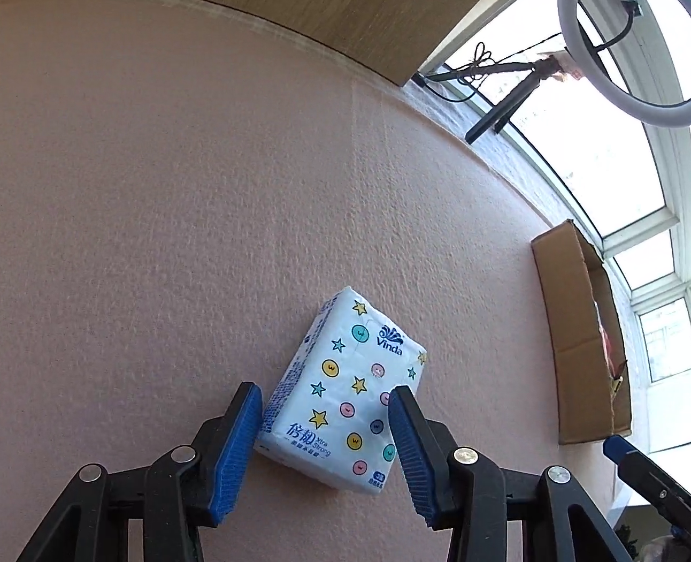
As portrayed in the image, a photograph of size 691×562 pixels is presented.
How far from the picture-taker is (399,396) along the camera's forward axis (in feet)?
0.351

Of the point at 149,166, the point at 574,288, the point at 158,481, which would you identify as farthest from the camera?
the point at 574,288

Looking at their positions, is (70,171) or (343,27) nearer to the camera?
(70,171)

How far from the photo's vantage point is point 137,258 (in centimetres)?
11.7

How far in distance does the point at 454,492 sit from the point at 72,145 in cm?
20.9

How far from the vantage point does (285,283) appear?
153mm

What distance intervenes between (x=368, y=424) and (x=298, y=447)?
0.093 feet

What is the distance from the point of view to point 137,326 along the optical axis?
4.23 inches

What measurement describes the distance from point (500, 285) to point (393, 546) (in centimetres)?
23.0

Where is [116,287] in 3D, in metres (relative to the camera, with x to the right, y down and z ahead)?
(-0.090, 0.001, 0.108)

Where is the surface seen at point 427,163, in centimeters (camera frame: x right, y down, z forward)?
(7.6, -10.9, 28.5)

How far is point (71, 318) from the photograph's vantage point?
9.2 cm

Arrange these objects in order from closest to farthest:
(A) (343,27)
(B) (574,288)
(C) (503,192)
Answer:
(A) (343,27), (B) (574,288), (C) (503,192)

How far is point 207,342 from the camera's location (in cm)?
12.2

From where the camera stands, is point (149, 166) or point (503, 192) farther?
point (503, 192)

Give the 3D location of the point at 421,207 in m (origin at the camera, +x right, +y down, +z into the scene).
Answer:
(0.059, -0.057, 0.246)

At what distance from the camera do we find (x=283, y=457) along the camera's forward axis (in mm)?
102

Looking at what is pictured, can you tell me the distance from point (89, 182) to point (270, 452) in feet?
0.467

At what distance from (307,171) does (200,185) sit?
0.224 feet

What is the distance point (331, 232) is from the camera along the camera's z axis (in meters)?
0.183

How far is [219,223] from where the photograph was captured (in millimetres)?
145

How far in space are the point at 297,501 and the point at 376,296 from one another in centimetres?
11.3

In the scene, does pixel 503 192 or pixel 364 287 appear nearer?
pixel 364 287
